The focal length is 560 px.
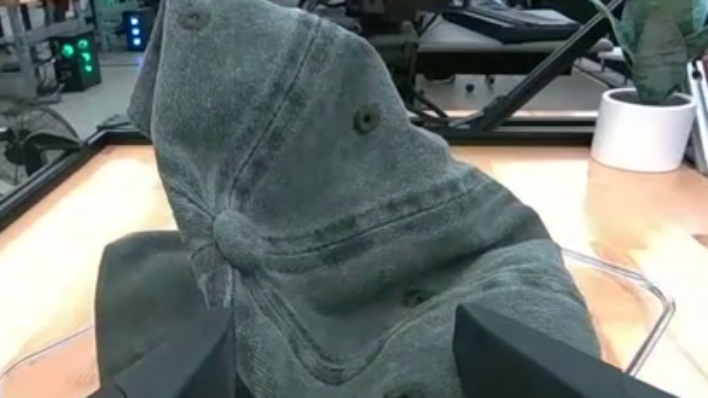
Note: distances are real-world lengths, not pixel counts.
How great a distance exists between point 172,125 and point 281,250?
49 millimetres

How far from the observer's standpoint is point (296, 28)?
0.543 feet

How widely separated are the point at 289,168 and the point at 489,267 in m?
0.06

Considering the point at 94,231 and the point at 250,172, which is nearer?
the point at 250,172

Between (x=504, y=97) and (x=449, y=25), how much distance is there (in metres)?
0.69

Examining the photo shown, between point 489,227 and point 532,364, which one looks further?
point 489,227

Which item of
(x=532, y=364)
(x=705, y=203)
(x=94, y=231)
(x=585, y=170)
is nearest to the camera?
(x=532, y=364)

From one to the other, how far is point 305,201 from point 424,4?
1.370 ft

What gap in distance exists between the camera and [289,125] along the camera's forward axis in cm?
16.2

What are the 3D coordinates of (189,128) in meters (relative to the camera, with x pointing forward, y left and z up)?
(0.162, 0.049, 0.021)

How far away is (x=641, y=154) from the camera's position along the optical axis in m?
0.67

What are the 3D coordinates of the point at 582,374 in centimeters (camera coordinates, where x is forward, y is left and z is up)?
(7.6, -2.9, -2.3)

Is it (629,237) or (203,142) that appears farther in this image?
(629,237)

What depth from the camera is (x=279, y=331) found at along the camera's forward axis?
0.469ft

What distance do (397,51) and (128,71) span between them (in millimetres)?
5640

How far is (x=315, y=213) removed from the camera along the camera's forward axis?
0.531 feet

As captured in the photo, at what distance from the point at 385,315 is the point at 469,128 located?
63.4 centimetres

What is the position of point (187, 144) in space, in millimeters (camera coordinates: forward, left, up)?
(162, 49, 16)

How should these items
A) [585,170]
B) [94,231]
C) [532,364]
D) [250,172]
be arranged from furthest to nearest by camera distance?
[585,170] > [94,231] > [250,172] > [532,364]

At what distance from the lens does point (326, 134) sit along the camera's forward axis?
0.17 meters

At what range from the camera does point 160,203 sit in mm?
567

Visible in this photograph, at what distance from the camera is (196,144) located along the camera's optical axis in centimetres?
16.2

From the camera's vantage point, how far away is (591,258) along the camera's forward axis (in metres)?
0.47
